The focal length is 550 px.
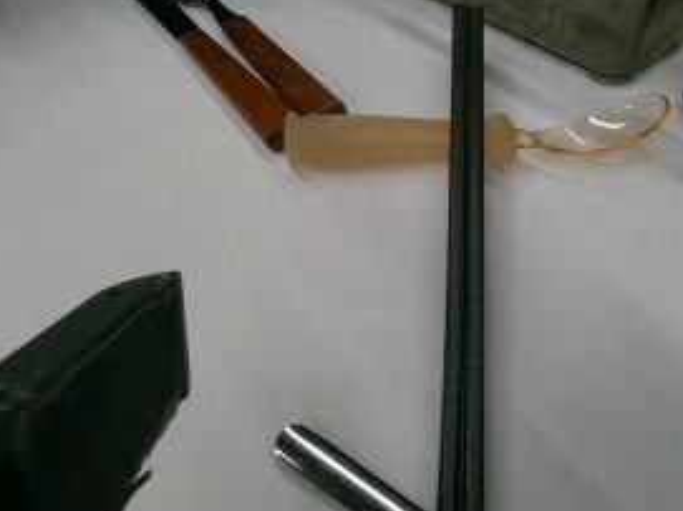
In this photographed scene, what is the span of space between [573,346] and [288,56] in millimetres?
167

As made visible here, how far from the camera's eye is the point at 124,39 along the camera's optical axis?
28.6 centimetres

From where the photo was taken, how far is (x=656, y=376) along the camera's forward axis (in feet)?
0.43

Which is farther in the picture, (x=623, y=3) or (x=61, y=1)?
(x=61, y=1)

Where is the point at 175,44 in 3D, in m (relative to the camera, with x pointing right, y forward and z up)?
(-0.081, 0.274, 0.104)

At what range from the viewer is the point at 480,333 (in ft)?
0.46

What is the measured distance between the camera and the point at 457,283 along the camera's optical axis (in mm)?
149

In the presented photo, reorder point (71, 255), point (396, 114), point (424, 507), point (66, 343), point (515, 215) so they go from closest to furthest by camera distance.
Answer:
point (66, 343), point (424, 507), point (515, 215), point (71, 255), point (396, 114)

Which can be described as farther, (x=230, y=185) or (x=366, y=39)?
(x=366, y=39)

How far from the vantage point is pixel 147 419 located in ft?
0.26

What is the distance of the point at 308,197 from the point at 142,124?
90 millimetres

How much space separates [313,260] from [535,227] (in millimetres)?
70

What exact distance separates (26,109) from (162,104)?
0.214ft

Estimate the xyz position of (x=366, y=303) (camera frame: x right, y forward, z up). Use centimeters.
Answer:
(0.8, 15.9, -1.4)

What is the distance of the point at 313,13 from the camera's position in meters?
0.28

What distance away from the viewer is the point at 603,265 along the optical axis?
153 millimetres

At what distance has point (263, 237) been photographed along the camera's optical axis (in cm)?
18.2

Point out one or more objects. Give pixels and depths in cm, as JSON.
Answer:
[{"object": "wooden-handled knife", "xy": [225, 71], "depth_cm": 23.5}, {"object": "beige handle", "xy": [389, 139], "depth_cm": 18.7}, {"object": "black chopstick", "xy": [464, 260], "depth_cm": 15.3}]
